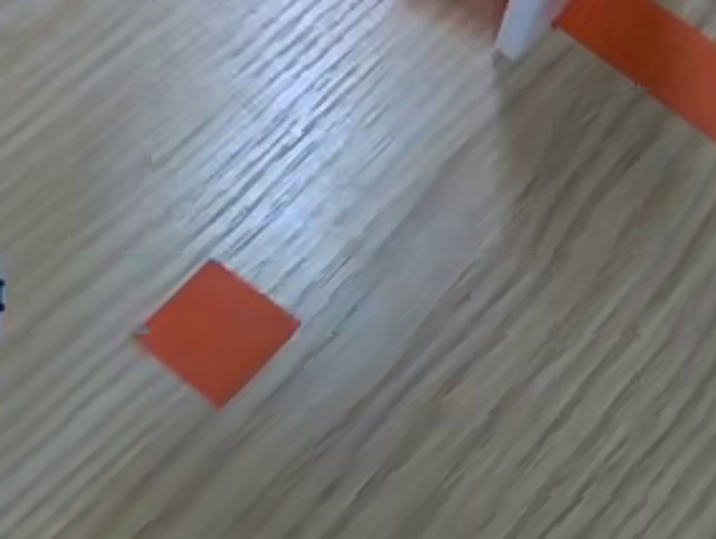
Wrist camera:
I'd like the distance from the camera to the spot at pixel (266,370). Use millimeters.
161 millimeters
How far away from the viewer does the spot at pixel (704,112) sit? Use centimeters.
18.9 centimeters
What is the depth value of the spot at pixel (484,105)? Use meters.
0.185 meters
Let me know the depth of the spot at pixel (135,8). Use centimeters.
18.8 centimeters
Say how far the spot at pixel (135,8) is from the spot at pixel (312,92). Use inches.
1.5 inches
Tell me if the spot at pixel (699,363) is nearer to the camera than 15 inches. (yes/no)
Yes
